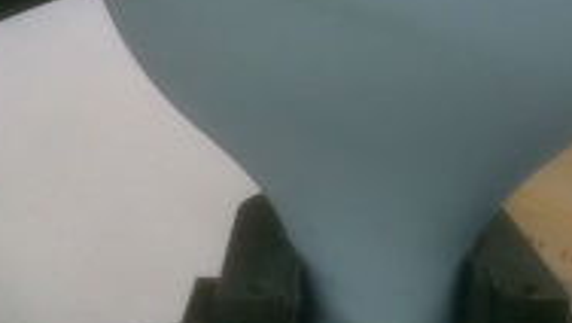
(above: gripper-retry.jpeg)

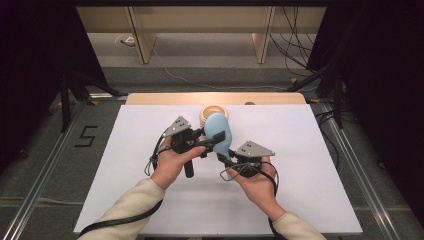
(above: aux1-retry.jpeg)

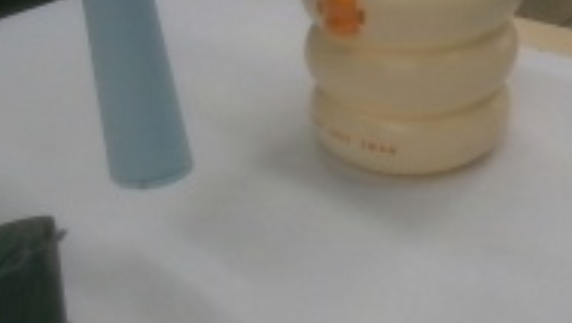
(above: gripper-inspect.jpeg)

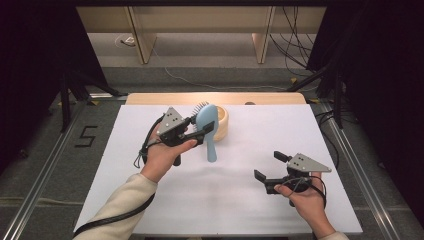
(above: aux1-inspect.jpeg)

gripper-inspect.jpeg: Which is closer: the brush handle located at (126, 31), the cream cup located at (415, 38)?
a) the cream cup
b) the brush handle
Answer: b
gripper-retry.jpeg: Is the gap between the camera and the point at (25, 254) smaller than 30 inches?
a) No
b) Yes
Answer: b
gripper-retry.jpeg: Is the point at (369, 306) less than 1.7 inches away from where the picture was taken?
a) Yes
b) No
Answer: b
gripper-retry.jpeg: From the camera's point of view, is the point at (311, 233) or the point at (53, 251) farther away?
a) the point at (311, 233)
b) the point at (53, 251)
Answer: b
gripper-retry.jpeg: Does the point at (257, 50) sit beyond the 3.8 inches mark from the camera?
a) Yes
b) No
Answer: b
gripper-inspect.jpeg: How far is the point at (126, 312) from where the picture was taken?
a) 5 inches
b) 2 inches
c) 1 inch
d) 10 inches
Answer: d
